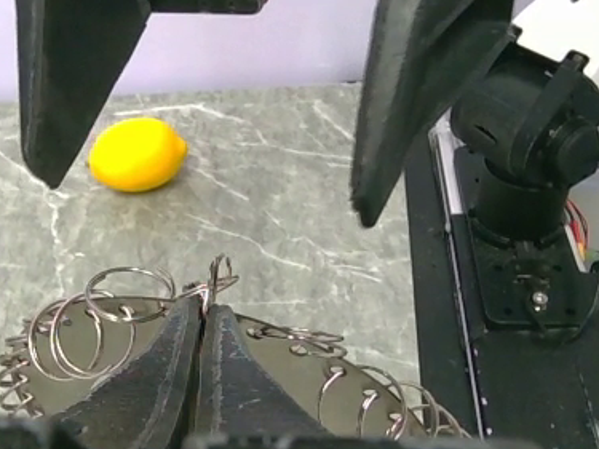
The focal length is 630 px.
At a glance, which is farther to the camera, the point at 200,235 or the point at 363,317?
the point at 200,235

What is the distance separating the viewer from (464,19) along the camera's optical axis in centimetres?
16.7

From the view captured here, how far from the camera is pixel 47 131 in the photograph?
0.156 metres

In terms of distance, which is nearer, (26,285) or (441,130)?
(26,285)

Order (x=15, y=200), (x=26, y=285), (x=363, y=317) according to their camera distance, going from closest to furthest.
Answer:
1. (x=363, y=317)
2. (x=26, y=285)
3. (x=15, y=200)

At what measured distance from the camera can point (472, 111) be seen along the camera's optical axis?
1.379 feet

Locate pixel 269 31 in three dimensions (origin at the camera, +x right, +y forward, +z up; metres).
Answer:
(-0.035, 0.713, 0.218)

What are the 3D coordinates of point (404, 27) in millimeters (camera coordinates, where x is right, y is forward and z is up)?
(20, 125, 38)

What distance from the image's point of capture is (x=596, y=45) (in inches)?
15.14

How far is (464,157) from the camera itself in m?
0.572

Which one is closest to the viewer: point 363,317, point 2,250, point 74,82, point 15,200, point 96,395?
point 96,395

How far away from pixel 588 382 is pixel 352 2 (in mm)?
458

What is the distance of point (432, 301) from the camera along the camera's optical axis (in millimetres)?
468

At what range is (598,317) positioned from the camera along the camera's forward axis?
1.445 feet

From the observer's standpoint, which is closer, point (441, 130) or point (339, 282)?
point (339, 282)

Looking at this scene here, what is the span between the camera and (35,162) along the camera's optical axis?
0.154m

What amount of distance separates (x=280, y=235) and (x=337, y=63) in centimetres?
29.3

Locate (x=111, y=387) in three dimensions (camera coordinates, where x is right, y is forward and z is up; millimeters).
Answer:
(-28, 90, -24)

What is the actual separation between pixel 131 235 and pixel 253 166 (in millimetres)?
135

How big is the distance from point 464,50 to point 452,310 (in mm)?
320

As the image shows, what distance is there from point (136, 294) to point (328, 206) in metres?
0.180

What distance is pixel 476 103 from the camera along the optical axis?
417mm

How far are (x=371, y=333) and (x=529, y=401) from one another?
0.358ft
